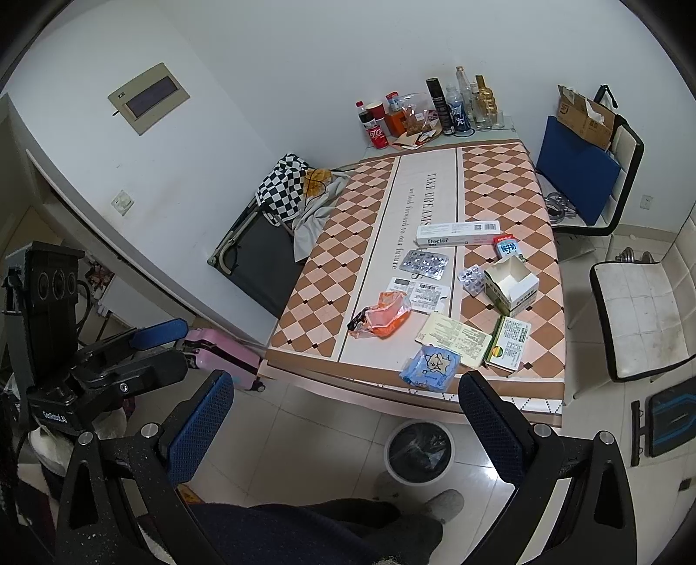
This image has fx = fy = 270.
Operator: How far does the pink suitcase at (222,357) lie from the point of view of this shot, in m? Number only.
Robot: 1.318
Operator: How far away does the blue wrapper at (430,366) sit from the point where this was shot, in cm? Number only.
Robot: 46.2
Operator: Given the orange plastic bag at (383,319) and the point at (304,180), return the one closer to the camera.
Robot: orange plastic bag at (383,319)
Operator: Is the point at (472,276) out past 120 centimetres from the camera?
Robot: nope
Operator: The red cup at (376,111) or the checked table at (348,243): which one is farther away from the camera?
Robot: red cup
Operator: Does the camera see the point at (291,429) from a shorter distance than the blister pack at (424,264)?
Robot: nope
